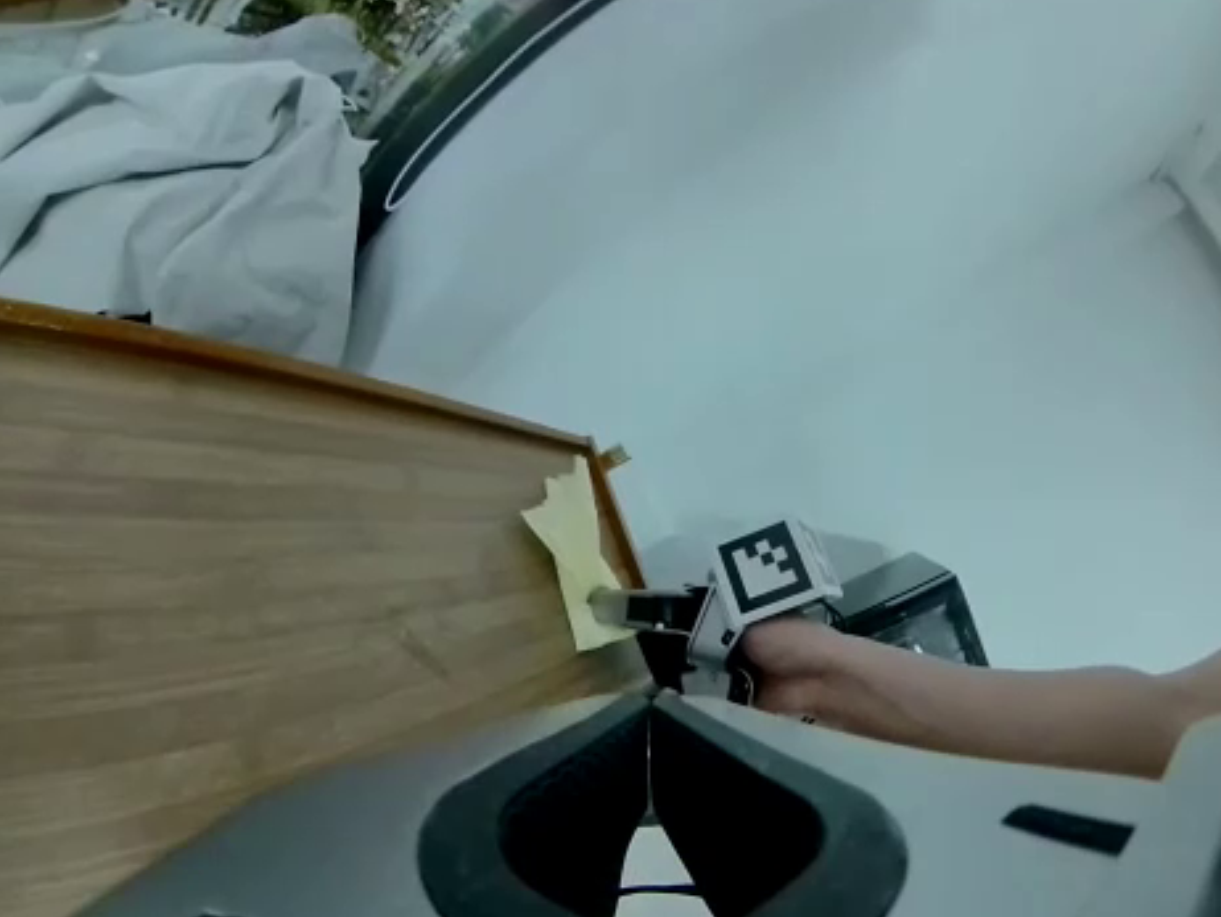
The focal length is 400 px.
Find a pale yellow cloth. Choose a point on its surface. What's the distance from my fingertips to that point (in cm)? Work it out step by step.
Where the fingertips would meet: at (666, 687), depth ≈ 11.0 cm
Pale yellow cloth: at (564, 521), depth ≈ 36.0 cm
Ahead = object depth - fingertip depth = 36.0 - 11.0 = 25.0 cm
Right of the fingertips ≈ -7.7 cm
Down from the fingertips ≈ -3.7 cm
Straight-line distance = √(ahead² + right² + down²) = √(25.0² + (-7.7)² + (-3.7)²) = 26.4 cm
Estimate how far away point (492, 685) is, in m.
0.24
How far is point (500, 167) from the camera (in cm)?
34.0
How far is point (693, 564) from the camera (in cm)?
129.1
